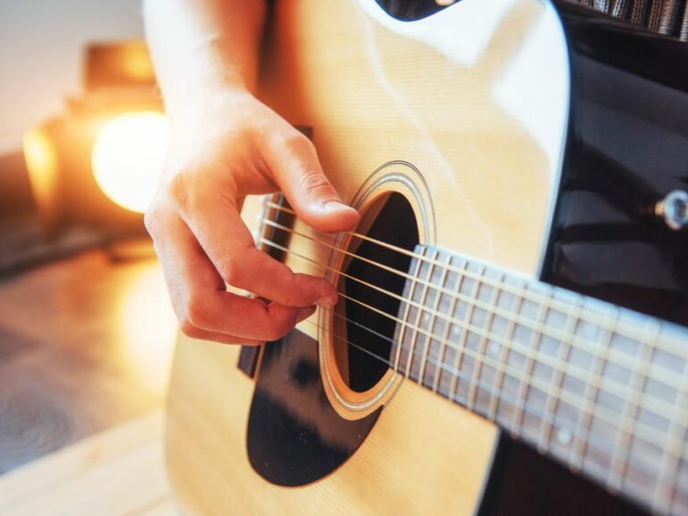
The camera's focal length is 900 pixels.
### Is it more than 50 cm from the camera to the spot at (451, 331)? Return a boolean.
False

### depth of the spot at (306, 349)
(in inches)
Roughly 18.8 in from the viewpoint.

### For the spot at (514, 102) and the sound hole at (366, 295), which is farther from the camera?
The more distant is the sound hole at (366, 295).

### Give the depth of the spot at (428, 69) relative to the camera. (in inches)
I'd say 16.9 in.

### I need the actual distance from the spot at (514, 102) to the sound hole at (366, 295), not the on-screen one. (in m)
~0.130 m

